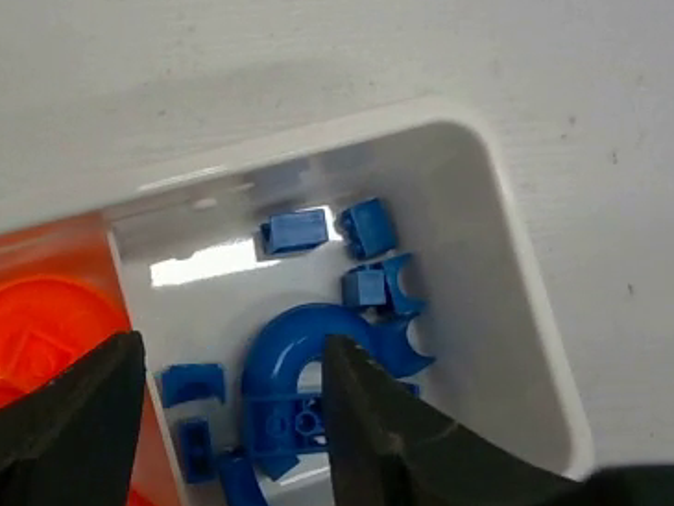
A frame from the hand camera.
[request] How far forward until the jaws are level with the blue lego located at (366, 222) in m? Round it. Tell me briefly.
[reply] 0.06 m from the fingertips.
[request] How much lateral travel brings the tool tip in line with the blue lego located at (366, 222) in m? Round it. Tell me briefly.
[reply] Maybe 0.03 m right.
